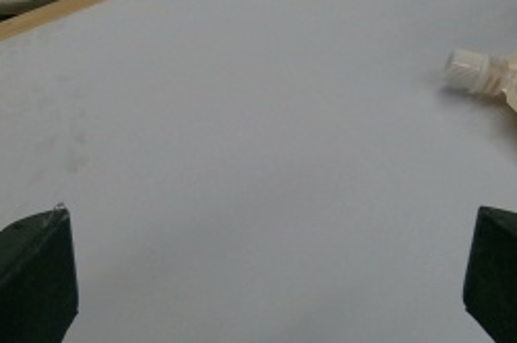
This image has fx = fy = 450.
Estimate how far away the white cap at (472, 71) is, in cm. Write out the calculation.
True span ≈ 2.0 cm
Edge pixels: (448, 65), (490, 76)
Apparent span = √((490 − 448)² + (76 − 65)²) = 43 px
Depth = focal length × true span / apparent span = 450 × 2.0 / 43 = 20.9 cm
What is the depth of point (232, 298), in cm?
17.9
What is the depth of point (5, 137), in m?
0.27
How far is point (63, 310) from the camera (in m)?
0.09
